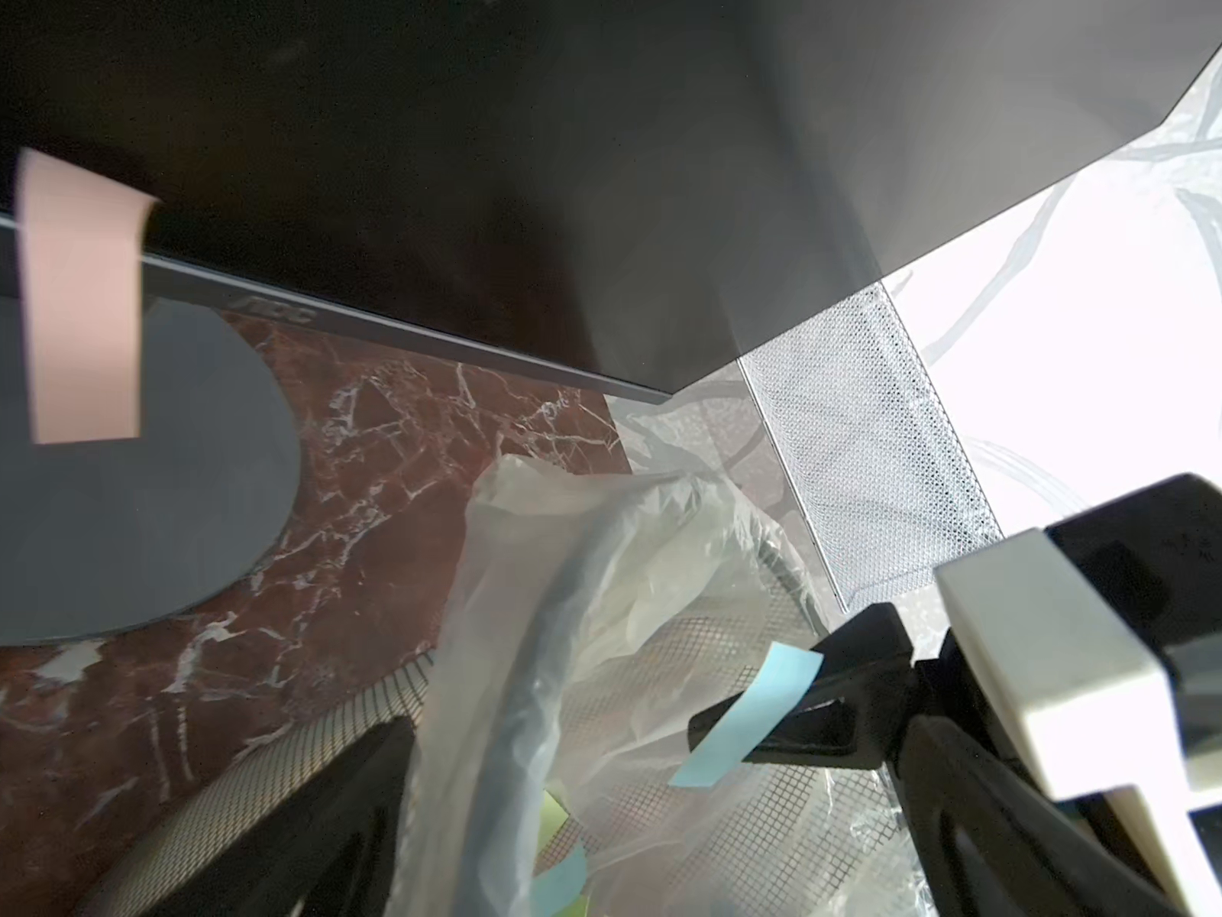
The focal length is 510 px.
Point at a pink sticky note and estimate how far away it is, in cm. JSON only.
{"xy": [78, 215], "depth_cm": 11.9}
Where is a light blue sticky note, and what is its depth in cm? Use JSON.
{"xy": [791, 666], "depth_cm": 16.1}
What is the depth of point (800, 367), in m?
0.703
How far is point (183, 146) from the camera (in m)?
0.116
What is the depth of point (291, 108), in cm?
11.7
